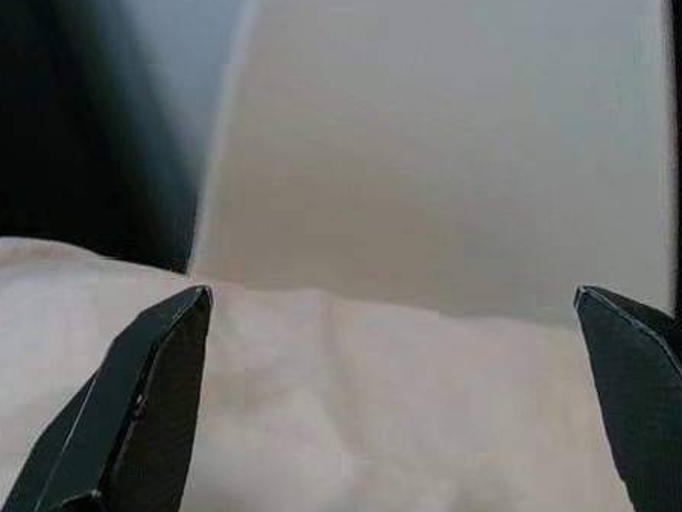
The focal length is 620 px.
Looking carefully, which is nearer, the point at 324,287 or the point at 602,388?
the point at 602,388

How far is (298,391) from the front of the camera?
1.002ft

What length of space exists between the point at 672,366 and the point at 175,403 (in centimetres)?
6.7

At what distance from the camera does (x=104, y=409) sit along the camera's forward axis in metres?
0.076

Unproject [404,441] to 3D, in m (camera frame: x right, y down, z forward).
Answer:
(0.028, 0.082, 0.277)

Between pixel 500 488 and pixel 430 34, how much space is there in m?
0.241

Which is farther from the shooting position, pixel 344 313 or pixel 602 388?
pixel 344 313

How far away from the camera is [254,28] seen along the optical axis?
39.2 centimetres

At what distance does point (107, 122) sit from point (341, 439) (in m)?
0.679

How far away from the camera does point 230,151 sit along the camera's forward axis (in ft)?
1.400

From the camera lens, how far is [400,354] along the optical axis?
0.319 meters

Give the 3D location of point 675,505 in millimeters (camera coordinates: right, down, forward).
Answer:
(43, 32, 80)

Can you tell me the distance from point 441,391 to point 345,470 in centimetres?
6.1

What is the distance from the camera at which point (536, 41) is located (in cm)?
32.2

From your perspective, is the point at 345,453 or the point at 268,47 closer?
the point at 345,453

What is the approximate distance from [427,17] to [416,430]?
0.225 m

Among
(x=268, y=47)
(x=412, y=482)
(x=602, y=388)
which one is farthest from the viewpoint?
(x=268, y=47)

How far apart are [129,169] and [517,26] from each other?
2.207 feet

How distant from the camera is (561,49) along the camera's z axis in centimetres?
31.7

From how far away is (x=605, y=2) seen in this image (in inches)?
11.84

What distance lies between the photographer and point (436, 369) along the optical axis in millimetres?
309

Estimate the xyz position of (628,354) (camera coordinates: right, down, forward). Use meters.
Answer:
(0.042, 0.014, 0.091)

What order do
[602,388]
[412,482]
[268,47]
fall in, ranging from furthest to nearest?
1. [268,47]
2. [412,482]
3. [602,388]
